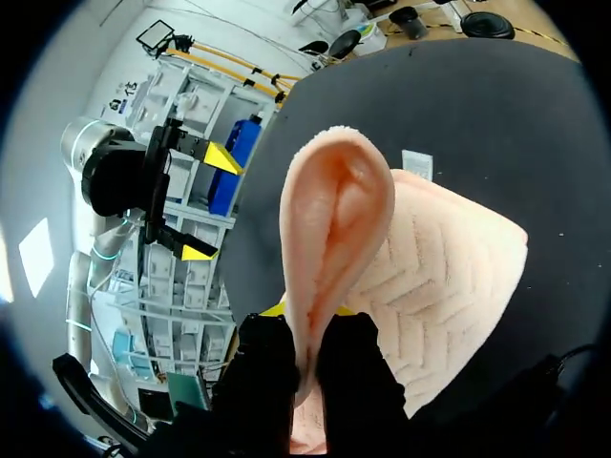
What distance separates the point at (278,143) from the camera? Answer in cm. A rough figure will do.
Roughly 46 cm from the viewpoint.
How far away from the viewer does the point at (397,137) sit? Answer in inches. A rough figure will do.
Roughly 8 in from the viewpoint.
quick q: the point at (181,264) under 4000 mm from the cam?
Yes
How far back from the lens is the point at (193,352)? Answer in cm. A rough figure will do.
Maybe 243 cm.
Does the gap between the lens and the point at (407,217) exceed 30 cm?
No
